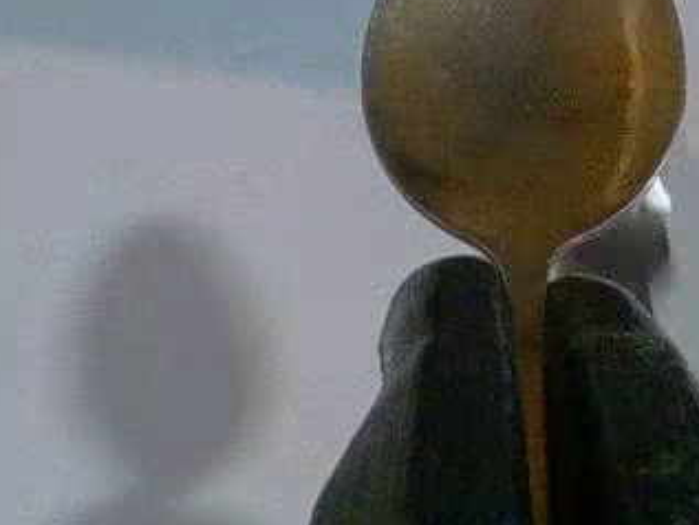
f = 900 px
From where this photo was taken, how far away is point 576,215 in centimeters? A rough figure will do. Approx. 11 centimetres.
For the log: distance between the spoon near 523,45 and point 631,395 in centimeters? A rough figure will do. Approx. 6 centimetres.
Estimate how far from the lens the spoon near 523,45 is. Use centimeters. A rough figure will do. Approx. 11 centimetres.
Check whether the distance from the camera to point 622,303 is below 20 centimetres. (yes/no) Yes.
closest to cam between point 69,349 and point 565,25? Point 565,25.
